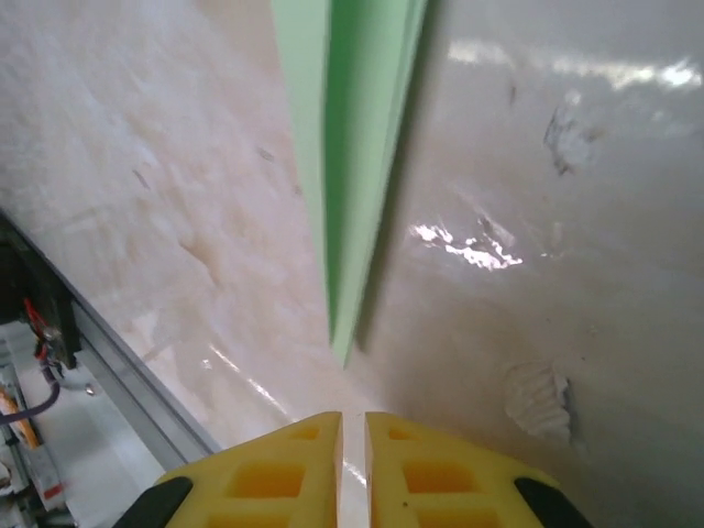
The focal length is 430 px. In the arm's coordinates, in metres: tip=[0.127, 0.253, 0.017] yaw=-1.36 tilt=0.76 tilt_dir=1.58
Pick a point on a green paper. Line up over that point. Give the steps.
Green paper: at (345, 120)
Spot straight below the gripper: (381, 413)
Error right in the image ≈ -0.006 m
Error up in the image ≈ 0.064 m
Image right, in the arm's axes = (cos(yaw), sin(yaw)) = (cos(-1.36), sin(-1.36)) = (0.209, -0.978)
Image up, in the arm's axes = (-sin(yaw), cos(yaw)) = (0.978, 0.209)
Move = error right × image right + error up × image up = -0.006 × (0.209, -0.978) + 0.064 × (0.978, 0.209) = (0.061, 0.019) m
Goal = tip + move = (0.127, 0.253) + (0.061, 0.019) = (0.188, 0.272) m
Length of the move = √(0.061² + 0.019²) = 0.064 m
Lined up already (within 0.02 m)? 0.064 ≥ 0.02, so no
